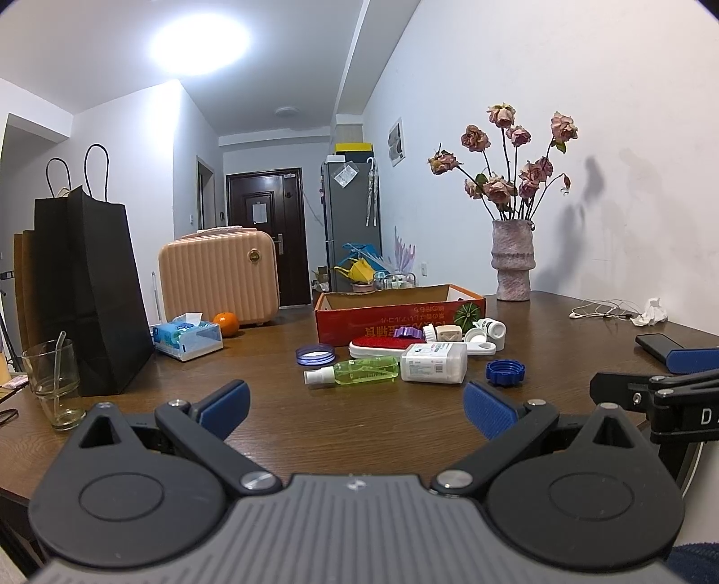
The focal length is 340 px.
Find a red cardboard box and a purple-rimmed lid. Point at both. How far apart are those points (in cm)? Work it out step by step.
Red cardboard box: pixel (396, 312), depth: about 62.0 cm
Purple-rimmed lid: pixel (316, 354), depth: about 56.8 cm
Gap in the image plane: about 15.8 cm
Depth gap = 62.0 - 56.8 = 5.2 cm
Distance = sqrt(gap in the image plane^2 + depth gap^2) = sqrt(15.8^2 + 5.2^2) = 16.6 cm
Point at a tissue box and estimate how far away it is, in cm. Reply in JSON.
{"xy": [189, 337], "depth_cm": 57.7}
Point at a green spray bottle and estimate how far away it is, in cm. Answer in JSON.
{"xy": [360, 372], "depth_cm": 45.0}
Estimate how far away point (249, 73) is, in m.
2.700
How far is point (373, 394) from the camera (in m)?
0.419
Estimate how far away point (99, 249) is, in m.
0.424
